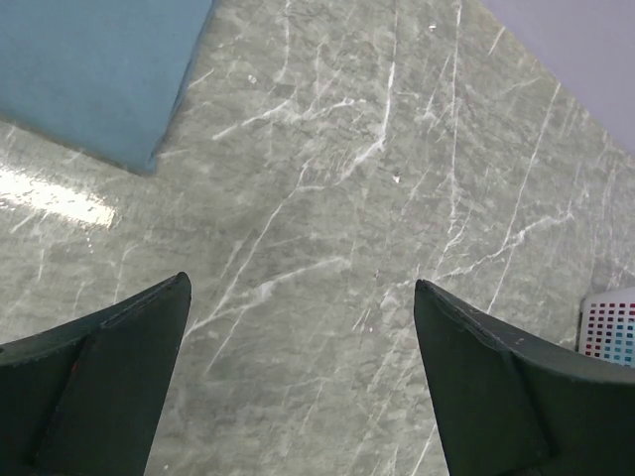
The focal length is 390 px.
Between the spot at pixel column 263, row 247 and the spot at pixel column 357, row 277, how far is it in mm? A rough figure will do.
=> I'd say 103 millimetres.
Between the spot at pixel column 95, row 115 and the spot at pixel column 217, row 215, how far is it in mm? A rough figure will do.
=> I'd say 108 millimetres.
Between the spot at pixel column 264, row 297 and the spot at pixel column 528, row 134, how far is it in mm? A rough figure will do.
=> I'd say 457 millimetres.
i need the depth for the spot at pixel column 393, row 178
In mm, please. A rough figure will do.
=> Around 409 millimetres.
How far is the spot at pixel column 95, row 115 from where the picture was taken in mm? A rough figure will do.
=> 243 millimetres or so.
